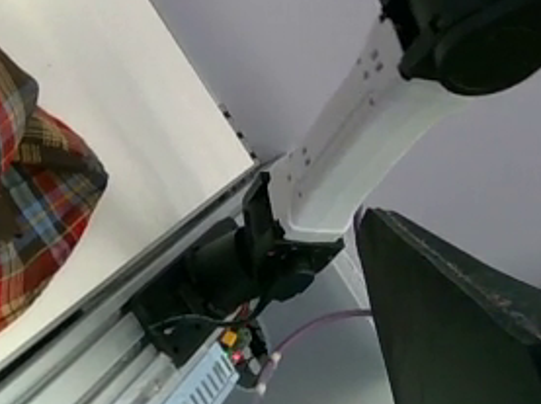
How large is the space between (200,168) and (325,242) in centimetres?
23.2

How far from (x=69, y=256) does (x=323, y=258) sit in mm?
203

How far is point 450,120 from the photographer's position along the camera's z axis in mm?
898

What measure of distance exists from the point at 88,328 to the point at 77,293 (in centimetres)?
2.8

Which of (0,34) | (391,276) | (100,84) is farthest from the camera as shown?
(100,84)

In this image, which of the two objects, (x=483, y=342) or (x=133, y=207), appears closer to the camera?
(x=483, y=342)

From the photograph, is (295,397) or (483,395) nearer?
(483,395)

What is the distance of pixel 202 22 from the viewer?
3.140 ft

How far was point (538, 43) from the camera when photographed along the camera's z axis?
420mm

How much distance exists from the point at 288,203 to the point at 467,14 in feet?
0.73

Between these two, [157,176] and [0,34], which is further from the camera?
[157,176]

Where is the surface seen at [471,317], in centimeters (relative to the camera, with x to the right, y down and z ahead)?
(2.6, 1.5, 10.3)

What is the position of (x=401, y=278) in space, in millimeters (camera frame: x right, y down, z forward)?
(21, 12, 133)

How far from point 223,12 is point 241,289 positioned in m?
0.43

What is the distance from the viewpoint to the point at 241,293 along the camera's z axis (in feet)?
2.16

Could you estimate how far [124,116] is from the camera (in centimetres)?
73.6

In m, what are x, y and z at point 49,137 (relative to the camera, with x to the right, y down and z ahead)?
(-0.174, -0.051, 0.585)

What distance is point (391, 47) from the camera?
0.47 m

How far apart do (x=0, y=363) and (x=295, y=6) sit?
573mm

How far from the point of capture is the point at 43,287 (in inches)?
21.74

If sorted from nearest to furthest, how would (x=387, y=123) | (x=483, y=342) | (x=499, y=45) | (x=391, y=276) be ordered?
1. (x=483, y=342)
2. (x=391, y=276)
3. (x=499, y=45)
4. (x=387, y=123)

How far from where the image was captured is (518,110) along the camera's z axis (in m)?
0.87

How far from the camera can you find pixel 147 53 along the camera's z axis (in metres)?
0.82
